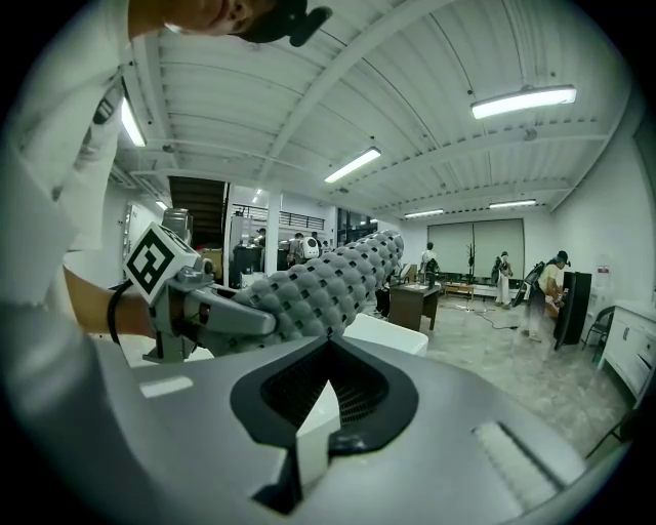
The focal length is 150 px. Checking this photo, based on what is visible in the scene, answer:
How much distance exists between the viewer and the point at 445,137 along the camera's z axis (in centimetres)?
155.4

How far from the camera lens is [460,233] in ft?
13.033

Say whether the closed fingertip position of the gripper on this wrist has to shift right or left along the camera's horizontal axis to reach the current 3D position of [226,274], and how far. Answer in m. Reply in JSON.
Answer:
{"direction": "left", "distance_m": 2.090}

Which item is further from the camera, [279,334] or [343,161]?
[343,161]

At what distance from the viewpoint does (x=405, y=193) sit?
363.6cm

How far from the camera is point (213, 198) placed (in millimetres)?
2996

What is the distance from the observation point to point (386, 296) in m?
2.792

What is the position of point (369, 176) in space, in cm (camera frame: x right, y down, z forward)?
(81.4, -173.1, 300.7)

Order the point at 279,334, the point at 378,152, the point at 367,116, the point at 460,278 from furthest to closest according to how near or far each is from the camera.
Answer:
the point at 460,278 > the point at 378,152 > the point at 367,116 > the point at 279,334

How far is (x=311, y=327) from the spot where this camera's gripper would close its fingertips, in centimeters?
7.8

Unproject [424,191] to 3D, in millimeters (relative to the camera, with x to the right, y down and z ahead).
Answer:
(2355, -1692, 3363)

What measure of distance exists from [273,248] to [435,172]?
3659 millimetres

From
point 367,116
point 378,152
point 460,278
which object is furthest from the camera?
point 460,278

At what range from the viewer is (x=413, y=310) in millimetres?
1763

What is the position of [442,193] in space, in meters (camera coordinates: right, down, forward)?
(2.863, -1.682, 3.310)

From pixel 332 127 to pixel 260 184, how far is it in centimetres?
199.9

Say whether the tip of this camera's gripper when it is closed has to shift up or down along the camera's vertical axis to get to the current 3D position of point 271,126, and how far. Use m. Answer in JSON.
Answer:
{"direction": "up", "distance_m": 1.850}

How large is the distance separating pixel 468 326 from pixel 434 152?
299.4 centimetres

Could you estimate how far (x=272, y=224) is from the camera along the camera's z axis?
3148mm

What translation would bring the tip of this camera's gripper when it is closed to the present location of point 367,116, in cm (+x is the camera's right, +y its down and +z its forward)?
(45.4, -179.9, 136.9)

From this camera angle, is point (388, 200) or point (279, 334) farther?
point (388, 200)

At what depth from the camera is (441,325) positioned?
90.20 inches

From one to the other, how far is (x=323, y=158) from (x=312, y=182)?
3.145 ft

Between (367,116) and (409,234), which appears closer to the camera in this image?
(367,116)

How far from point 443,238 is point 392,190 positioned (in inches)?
97.73

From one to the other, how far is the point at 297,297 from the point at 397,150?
2.820m

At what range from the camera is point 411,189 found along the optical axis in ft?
11.108
